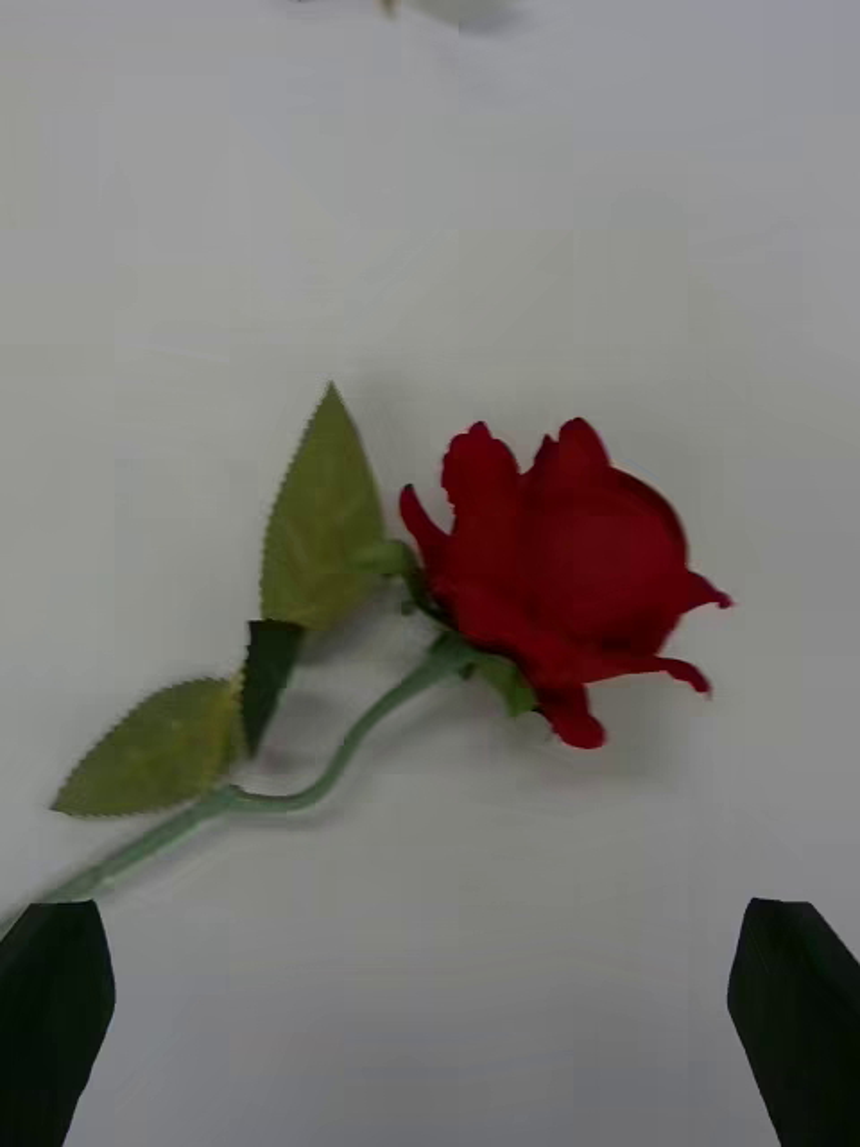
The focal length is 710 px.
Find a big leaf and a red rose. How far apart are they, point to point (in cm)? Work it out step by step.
Big leaf: pixel (178, 742), depth ≈ 20.7 cm
Red rose: pixel (574, 567), depth ≈ 16.1 cm
Gap in the image plane ≈ 11.9 cm
Depth gap = 20.7 − 16.1 = 4.6 cm
Total distance = √(gap in the image plane² + depth gap²) = √(11.9² + 4.6²) = 12.8 cm
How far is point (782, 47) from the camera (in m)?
0.27
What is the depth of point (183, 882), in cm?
20.7
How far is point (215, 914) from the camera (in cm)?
20.6
